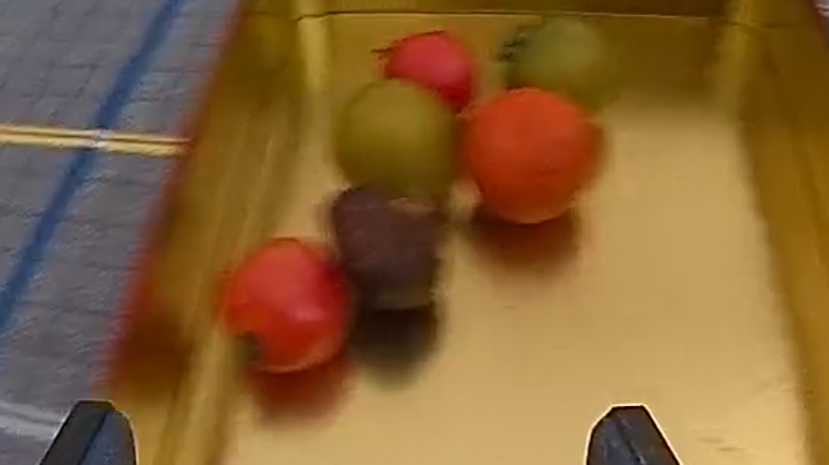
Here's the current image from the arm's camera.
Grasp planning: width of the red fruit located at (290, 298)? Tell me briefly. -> About 2.9 centimeters, judging by the image.
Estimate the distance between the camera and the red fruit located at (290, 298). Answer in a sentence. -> It's 21.8 centimeters away.
